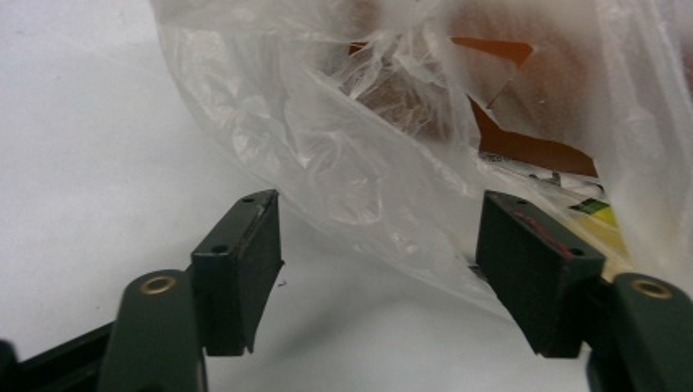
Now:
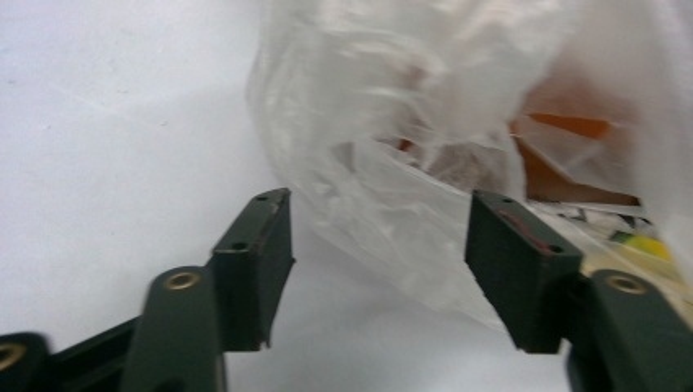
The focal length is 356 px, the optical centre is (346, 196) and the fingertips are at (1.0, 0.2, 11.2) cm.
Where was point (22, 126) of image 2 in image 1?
[30, 76]
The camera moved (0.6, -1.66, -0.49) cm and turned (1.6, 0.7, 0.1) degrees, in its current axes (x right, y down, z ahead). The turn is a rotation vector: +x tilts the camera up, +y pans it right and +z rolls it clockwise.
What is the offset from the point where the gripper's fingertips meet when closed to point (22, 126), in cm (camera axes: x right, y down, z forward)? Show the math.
Same point in image 1: (30, 76)
Lens distortion: small
Corrected for the turn = (30, 76) rotated by (-1.6, -0.7, -0.1) degrees = (25, 86)
Disparity in y = 86 - 126 = -40 px
Pixels from centre = 86 - 196 = -110 px
Depth = (focal length · move down - pixels from centre · move ahead) / disparity = (356 · (-1.66) - (-110) · (-0.49)) / (-40) = (-590.96 - 53.9) / (-40) = -644.86 / (-40) = 16.1 cm
Right of the camera ≈ -14.8 cm
Down from the camera ≈ -3.2 cm
From the fingertips = (right, down, depth) - fingertips = (-14.8, -3.2, 16.1) - (1.0, 0.2, 11.2) = (-15.8, -3.4, 4.9) cm
Would the fingertips close on that exact spot? no
